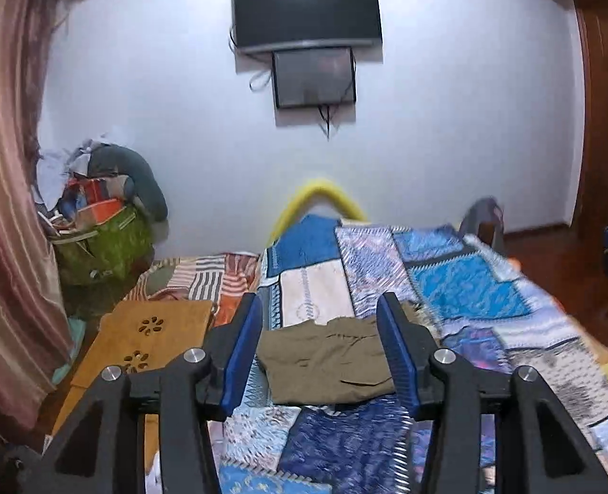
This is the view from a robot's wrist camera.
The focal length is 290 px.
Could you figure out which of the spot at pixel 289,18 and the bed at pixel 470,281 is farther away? The more distant is the spot at pixel 289,18.
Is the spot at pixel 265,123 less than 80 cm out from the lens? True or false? False
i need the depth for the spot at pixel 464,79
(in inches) 50.6 in from the camera.
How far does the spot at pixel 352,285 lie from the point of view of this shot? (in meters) The depth is 0.703 m.
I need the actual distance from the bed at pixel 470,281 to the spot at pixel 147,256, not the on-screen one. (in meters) Close to 1.580 m.
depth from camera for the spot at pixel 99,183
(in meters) Roughly 1.214 m.
